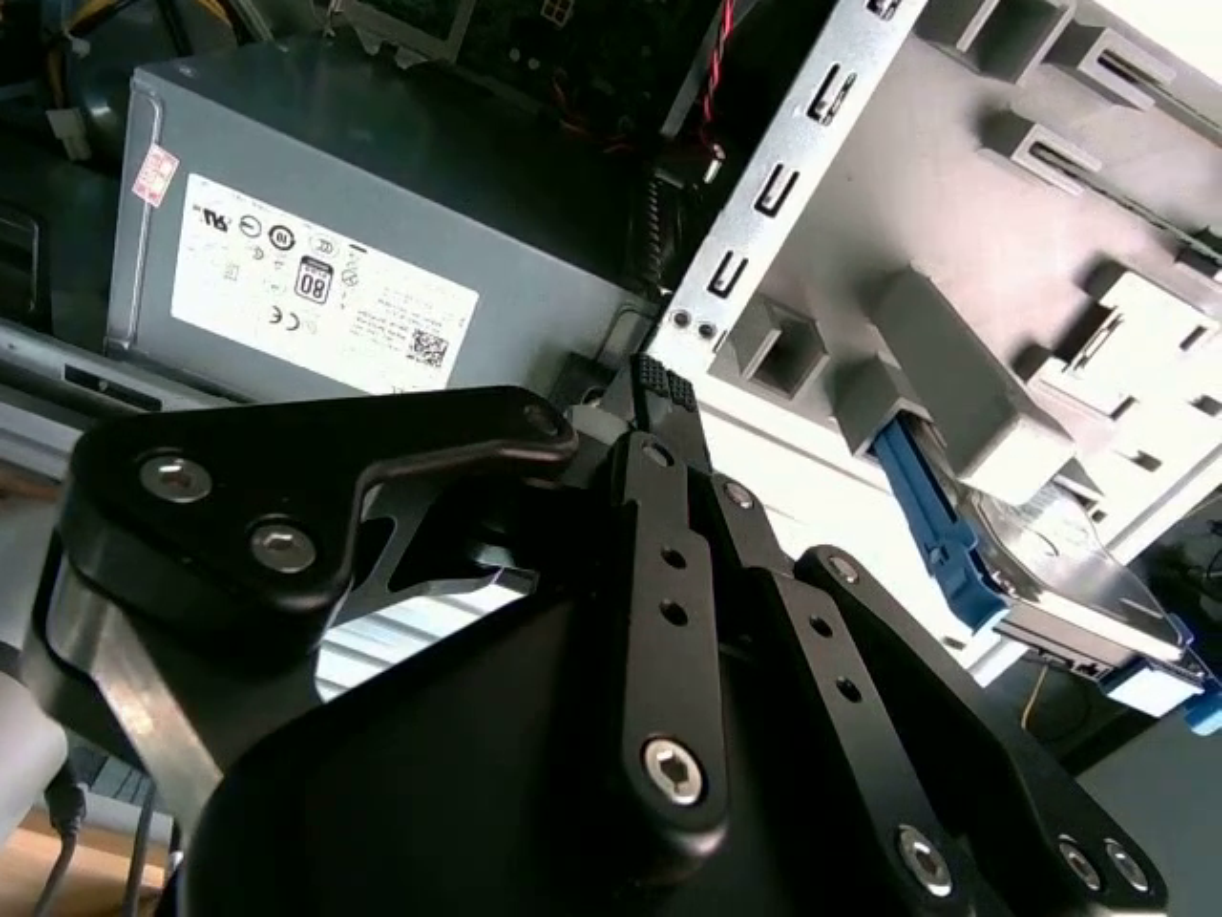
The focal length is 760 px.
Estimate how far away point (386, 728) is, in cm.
6.4
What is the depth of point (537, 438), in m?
0.112
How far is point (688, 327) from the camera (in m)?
0.189
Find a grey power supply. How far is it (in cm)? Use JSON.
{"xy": [346, 224], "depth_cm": 19.3}
